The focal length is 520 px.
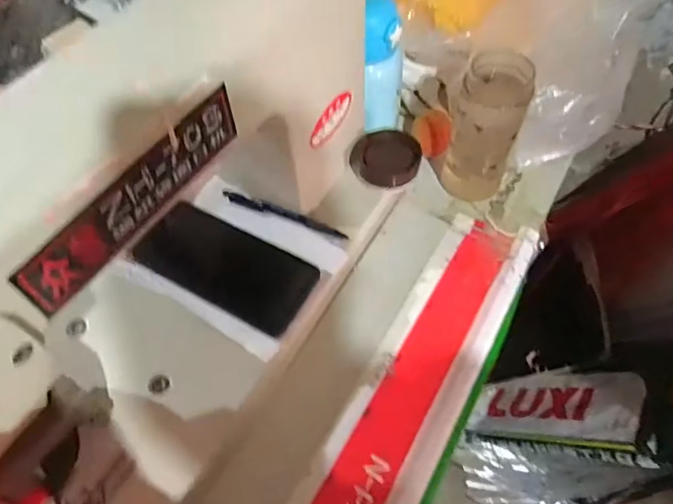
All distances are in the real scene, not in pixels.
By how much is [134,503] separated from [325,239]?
0.268m

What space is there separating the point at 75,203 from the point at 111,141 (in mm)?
37

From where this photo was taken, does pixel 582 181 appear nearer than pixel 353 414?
No

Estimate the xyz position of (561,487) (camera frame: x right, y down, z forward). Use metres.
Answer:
(0.437, 0.459, 1.046)

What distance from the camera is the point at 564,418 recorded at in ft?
2.955

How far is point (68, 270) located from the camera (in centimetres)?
27.1

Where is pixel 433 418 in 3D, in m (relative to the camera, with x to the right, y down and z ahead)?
(0.083, 0.143, 0.454)

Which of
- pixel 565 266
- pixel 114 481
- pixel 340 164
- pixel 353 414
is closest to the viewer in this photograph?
pixel 114 481

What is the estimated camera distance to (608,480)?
0.981 m

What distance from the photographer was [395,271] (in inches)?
21.43

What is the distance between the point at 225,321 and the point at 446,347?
0.677ft

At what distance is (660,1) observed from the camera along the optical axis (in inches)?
29.32

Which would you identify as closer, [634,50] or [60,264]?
[60,264]

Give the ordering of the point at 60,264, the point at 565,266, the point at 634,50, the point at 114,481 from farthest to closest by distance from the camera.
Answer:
the point at 565,266
the point at 634,50
the point at 114,481
the point at 60,264

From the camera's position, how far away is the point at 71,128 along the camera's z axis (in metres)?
0.252

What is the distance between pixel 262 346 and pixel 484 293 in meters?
0.226

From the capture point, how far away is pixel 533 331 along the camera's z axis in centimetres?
103.9

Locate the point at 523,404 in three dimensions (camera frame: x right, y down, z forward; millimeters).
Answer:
(346, 283, 991)

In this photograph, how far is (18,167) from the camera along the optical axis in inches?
9.38

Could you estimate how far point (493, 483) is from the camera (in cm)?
105.8

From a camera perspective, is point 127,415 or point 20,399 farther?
point 127,415

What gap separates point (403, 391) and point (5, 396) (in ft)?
1.037

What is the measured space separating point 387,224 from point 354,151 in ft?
0.305
